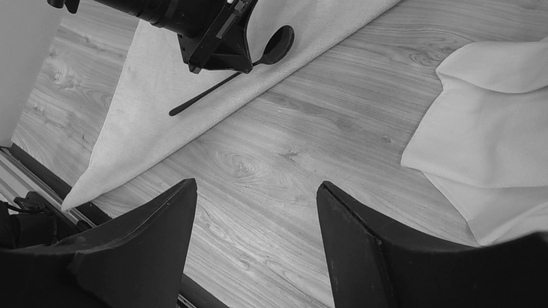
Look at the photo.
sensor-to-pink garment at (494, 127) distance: 0.28 metres
